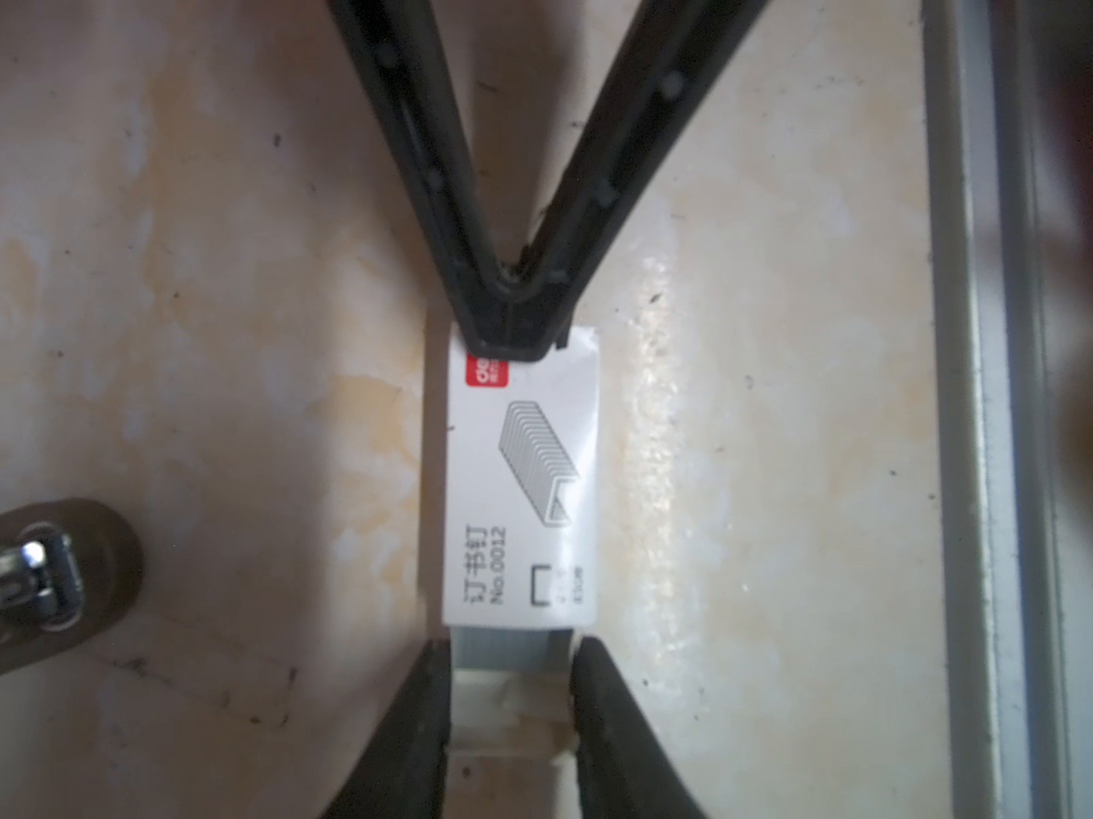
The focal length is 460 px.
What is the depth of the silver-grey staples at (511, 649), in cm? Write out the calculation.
Actual size: about 2.3 cm
Opposite edges: (452, 649), (571, 651)
Apparent size = sqrt((571 - 452)^2 + (651 - 649)^2) = 119 px
Distance = focal length * actual size / apparent size = 460 * 2.3 / 119 = 8.9 cm
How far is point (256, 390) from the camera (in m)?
0.101
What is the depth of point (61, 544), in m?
0.088
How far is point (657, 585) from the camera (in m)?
0.106
